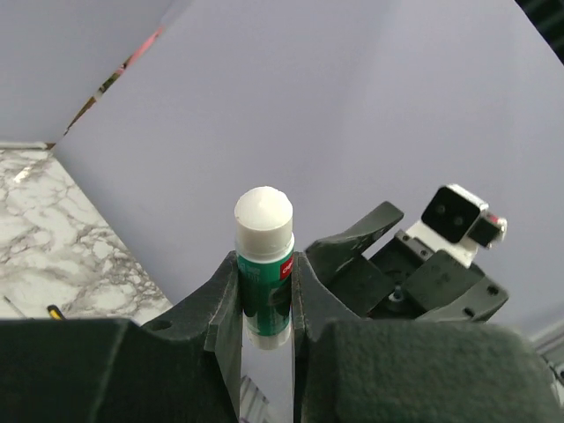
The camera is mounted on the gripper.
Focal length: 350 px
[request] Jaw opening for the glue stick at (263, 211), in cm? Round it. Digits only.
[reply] 2
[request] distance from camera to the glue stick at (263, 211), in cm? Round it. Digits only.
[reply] 10
